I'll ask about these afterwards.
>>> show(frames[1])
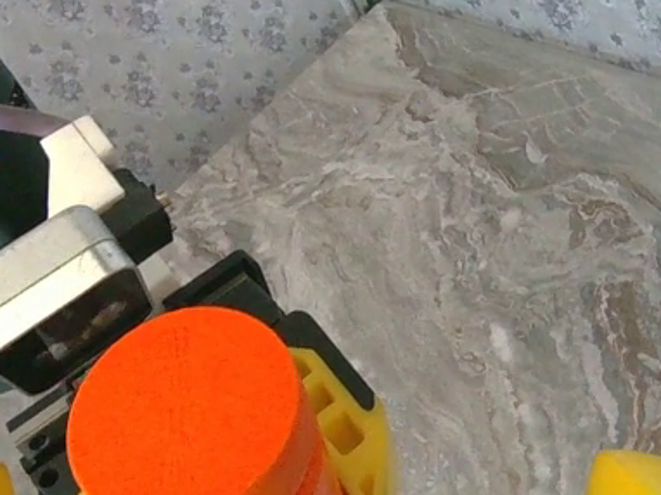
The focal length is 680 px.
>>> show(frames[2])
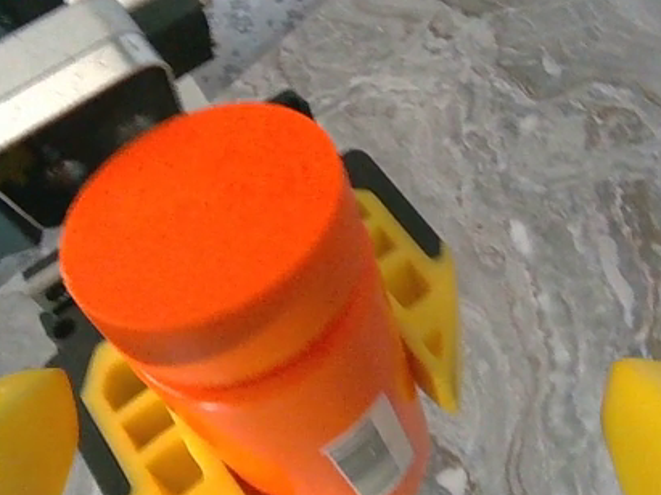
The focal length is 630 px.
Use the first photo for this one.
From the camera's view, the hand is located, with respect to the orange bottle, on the right.
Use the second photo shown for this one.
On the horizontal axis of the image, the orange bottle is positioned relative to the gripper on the left.
